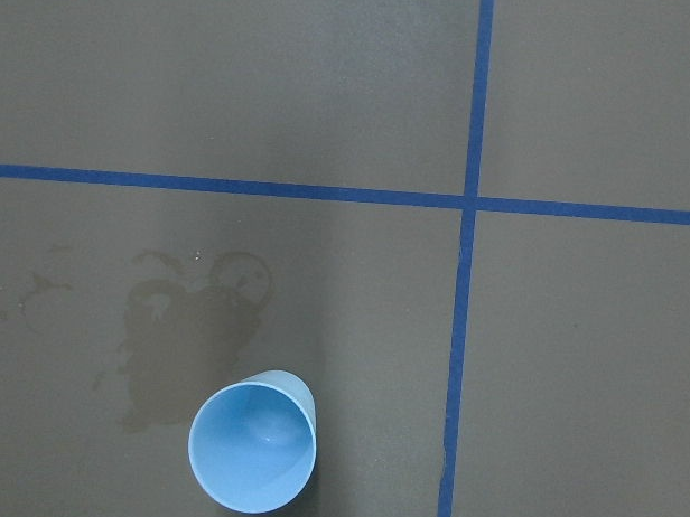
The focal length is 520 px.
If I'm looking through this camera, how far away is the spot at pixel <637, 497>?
379mm
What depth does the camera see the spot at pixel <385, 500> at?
387mm
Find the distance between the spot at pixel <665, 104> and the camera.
372mm
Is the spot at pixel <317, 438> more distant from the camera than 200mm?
Yes
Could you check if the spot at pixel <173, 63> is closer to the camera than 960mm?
Yes
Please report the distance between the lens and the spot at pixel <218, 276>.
389mm
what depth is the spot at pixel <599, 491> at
380mm
